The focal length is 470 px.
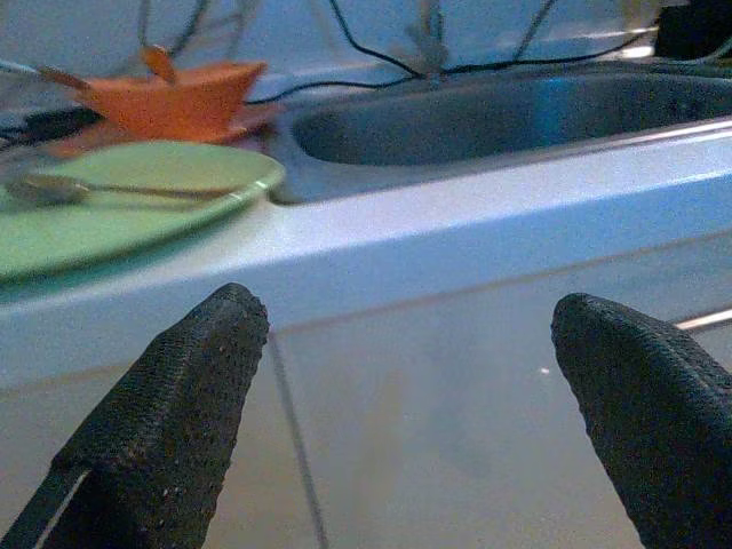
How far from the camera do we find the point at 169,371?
68 millimetres

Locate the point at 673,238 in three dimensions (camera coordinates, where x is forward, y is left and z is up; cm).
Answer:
(23.7, -15.7, 1.8)

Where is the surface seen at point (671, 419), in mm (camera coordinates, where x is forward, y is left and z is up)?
(65, -43, -21)

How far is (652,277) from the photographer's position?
0.853 ft

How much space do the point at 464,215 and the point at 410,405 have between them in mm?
115

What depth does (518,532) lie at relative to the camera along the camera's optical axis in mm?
372

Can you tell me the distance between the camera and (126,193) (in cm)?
26.9

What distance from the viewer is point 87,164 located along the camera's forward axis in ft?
1.104

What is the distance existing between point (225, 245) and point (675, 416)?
0.181 metres

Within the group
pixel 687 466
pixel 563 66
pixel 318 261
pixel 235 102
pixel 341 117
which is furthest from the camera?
pixel 563 66

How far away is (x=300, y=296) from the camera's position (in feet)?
0.657

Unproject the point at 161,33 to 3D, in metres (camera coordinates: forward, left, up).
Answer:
(0.557, 0.252, 0.292)

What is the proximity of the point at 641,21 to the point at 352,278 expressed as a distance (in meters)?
0.811

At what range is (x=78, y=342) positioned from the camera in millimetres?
180

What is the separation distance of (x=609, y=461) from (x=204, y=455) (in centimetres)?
6.9

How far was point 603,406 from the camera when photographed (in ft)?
0.276

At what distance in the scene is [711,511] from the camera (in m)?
0.061

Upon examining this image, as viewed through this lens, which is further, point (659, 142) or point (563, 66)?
point (563, 66)

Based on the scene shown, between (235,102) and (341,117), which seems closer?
(235,102)

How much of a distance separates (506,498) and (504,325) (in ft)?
0.551

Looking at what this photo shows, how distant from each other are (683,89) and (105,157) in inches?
23.25

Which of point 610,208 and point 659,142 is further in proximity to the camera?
point 659,142

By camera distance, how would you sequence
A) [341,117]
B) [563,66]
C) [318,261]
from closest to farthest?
[318,261] < [341,117] < [563,66]
